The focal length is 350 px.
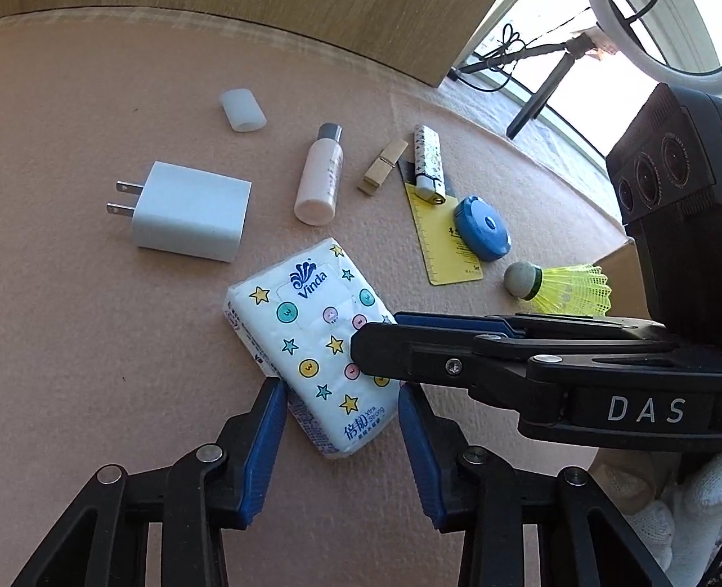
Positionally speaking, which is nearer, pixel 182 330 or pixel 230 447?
pixel 230 447

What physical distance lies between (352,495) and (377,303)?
0.082 metres

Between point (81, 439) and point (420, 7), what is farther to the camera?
point (420, 7)

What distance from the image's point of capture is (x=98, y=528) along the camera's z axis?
0.043 metres

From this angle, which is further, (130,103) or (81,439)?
(130,103)

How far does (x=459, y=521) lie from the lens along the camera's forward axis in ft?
0.207

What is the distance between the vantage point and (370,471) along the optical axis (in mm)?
138

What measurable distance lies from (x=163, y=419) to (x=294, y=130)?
0.593 feet

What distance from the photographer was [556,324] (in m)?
0.131

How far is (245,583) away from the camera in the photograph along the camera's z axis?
9.3 centimetres

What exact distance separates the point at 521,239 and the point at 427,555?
24.7cm

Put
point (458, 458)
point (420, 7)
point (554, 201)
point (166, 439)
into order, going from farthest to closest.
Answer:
1. point (554, 201)
2. point (420, 7)
3. point (166, 439)
4. point (458, 458)

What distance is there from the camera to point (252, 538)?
0.341ft

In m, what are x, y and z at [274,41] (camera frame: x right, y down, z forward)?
(-0.075, -0.228, 0.245)

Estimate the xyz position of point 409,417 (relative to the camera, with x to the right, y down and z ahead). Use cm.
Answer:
(1.5, 3.8, 10.3)

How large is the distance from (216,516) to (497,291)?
0.215 metres

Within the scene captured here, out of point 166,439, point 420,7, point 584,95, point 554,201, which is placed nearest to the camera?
point 166,439

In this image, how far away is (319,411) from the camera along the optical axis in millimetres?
113

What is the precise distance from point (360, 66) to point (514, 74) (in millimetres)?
348

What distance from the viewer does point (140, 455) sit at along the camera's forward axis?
0.323 ft

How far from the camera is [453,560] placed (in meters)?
0.134

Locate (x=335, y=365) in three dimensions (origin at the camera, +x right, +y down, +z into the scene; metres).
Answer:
(-0.009, 0.025, 0.120)

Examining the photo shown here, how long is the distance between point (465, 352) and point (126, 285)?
13.1cm
